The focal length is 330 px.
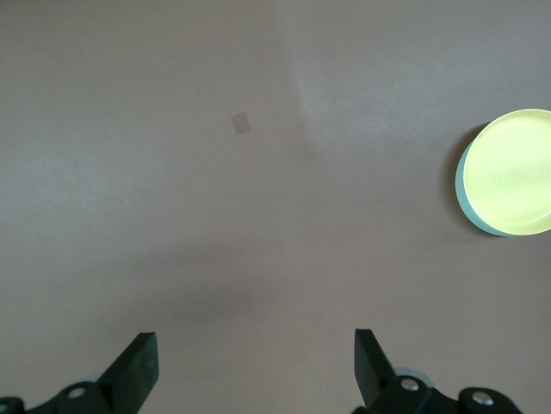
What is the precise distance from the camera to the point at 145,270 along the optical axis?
0.561 meters

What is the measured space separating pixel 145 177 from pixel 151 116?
0.097m

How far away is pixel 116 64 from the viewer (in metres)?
0.526

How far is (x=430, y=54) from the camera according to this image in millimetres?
509

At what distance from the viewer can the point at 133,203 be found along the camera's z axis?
0.549 metres

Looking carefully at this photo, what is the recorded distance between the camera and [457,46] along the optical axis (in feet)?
1.661

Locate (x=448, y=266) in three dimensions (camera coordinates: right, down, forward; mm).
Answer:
(280, 90, 543)

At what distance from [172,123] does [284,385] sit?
1.572ft

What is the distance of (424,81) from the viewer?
513mm

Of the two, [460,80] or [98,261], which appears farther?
[98,261]

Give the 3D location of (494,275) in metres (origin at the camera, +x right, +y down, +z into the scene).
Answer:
(0.355, 0.106, 0.542)

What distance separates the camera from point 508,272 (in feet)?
1.776

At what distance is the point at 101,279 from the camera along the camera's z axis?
1.854 feet

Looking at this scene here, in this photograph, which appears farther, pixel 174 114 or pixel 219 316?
pixel 219 316

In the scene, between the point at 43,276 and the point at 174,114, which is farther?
the point at 43,276

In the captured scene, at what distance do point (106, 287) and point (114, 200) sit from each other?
0.494 ft

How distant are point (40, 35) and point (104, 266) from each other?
382 millimetres
